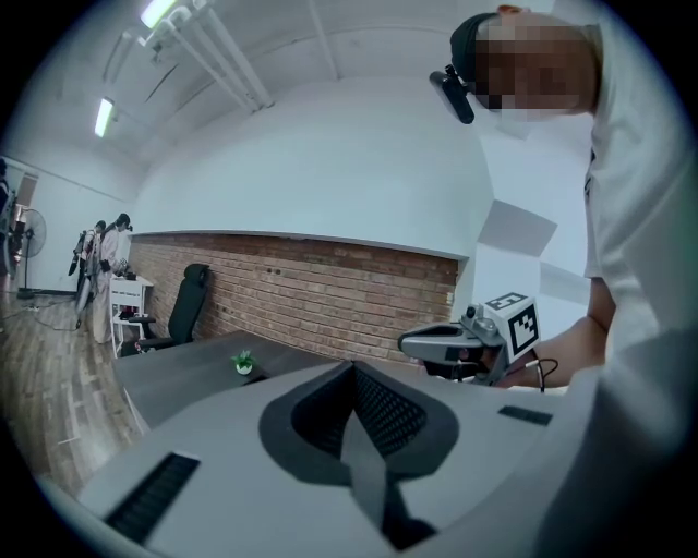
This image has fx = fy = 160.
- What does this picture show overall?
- A fisheye view from a gripper looks across a dark table in a partly brick-walled room, with a person in white leaning in at the right and other people in the background.
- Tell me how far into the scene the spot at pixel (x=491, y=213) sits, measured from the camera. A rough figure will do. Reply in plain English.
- Along the camera's viewing axis, the spot at pixel (x=491, y=213) is 53 cm out.
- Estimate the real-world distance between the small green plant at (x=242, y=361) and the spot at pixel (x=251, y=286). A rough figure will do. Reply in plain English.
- Measured in 3D, the distance from the small green plant at (x=242, y=361) to the spot at pixel (x=251, y=286) is 64 cm.
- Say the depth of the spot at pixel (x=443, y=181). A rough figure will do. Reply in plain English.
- The spot at pixel (x=443, y=181) sits 74 cm from the camera.
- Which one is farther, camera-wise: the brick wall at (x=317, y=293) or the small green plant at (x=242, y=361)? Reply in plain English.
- Between the brick wall at (x=317, y=293) and the small green plant at (x=242, y=361), the more distant from the lens is the brick wall.
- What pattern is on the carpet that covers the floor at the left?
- It isn't carpet; the floor looks like wood planks.
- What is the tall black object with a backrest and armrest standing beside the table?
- An office chair
